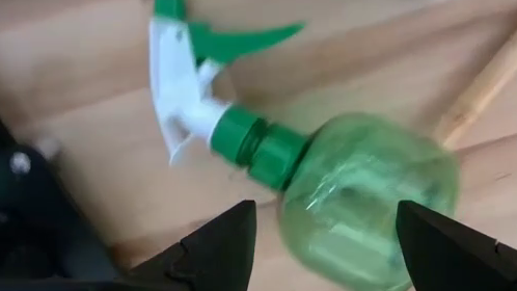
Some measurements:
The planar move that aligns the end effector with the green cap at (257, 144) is 31 millimetres to the left and 5 millimetres up.
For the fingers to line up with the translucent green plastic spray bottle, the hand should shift 10 millimetres to the right.
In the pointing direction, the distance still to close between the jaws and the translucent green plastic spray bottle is 44 millimetres.
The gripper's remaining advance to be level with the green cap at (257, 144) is 65 millimetres.
